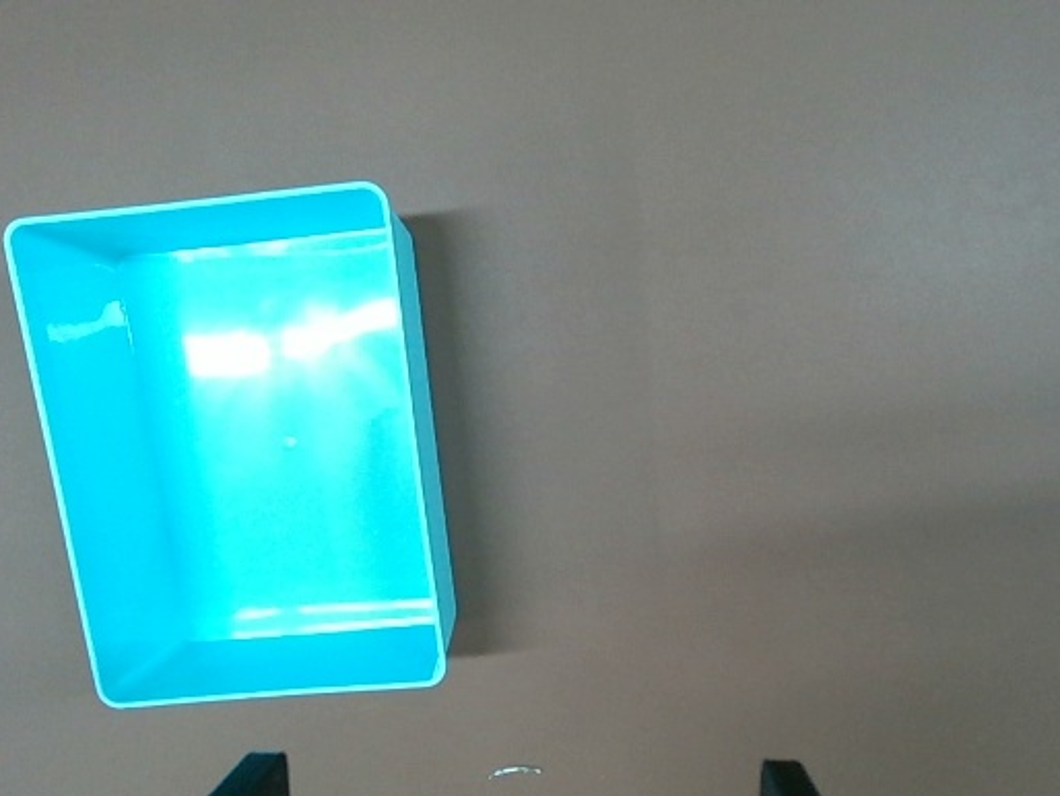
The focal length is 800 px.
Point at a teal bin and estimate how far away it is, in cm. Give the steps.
Position in the image: (425, 495)
Edge pixels: (203, 201), (263, 698)
Size in the image = sqrt((263 - 203)**2 + (698 - 201)**2) = 501 px
Physical size ~ 32.3 cm
Depth = focal length * physical size / size in the image = 800 * 32.3 / 501 = 51.6 cm
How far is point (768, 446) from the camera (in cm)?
59.3
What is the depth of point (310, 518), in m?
0.614
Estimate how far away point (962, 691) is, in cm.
62.5
